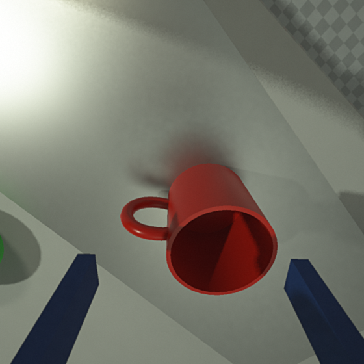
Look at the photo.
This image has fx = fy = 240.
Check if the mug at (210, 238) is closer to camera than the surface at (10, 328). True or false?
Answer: true
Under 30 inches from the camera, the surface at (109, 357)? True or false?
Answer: true
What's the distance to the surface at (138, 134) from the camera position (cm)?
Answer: 21.0
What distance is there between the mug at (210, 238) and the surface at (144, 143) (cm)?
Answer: 11.1
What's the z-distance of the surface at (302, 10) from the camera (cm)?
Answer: 80.8
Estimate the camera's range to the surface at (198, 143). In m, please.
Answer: 0.216
